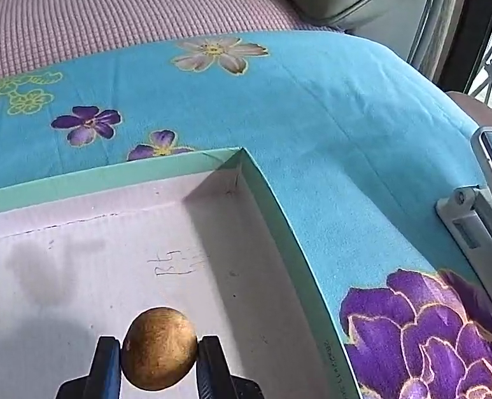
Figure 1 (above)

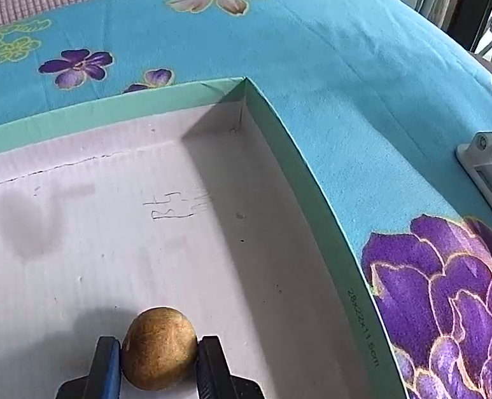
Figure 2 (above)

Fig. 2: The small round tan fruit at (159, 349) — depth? around 4.0 inches
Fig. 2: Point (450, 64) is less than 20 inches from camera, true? yes
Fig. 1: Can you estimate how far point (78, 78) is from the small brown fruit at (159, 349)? around 9.8 inches
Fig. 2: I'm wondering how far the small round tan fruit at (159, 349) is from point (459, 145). around 8.0 inches
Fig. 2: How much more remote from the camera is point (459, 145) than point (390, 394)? around 4.2 inches
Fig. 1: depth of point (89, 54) around 12.0 inches
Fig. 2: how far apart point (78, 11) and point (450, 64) around 11.3 inches
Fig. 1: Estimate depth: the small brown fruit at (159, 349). around 4.0 inches
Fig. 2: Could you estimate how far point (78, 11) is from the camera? around 10.3 inches
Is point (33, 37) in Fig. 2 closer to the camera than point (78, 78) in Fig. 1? yes
